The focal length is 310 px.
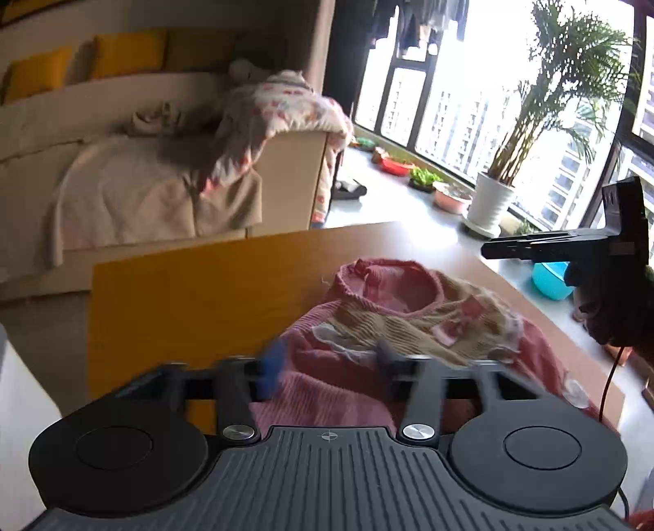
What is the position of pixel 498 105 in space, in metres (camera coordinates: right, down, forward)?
(1.379, -1.316, 1.909)

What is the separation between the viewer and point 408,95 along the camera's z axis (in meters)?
2.80

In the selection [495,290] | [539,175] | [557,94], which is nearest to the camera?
[495,290]

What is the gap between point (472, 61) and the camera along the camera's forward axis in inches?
75.98

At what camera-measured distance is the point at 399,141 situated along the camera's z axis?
3.10m

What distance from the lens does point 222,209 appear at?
86.7 cm

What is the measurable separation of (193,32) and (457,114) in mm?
2263

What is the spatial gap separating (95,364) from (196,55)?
4.837 ft

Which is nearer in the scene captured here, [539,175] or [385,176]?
[539,175]

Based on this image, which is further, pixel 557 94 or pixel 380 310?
pixel 557 94

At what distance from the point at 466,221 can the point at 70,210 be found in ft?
7.21

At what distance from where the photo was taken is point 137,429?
5.3cm

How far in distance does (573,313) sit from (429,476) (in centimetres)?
200.0

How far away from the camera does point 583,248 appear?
0.20 m

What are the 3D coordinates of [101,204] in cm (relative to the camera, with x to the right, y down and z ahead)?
(-64.7, -18.4, 68.3)

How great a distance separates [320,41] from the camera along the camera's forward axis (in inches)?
37.77

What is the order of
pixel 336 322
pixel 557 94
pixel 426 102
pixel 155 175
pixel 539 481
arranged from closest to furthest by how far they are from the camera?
pixel 539 481
pixel 336 322
pixel 155 175
pixel 557 94
pixel 426 102

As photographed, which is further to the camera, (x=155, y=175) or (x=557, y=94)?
(x=557, y=94)

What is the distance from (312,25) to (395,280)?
112.6cm

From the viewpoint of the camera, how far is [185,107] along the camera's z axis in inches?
43.20

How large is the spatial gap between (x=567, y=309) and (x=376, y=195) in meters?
1.56

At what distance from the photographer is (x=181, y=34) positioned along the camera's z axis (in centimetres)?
100.7

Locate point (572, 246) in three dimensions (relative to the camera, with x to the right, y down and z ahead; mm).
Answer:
(225, -21, 213)
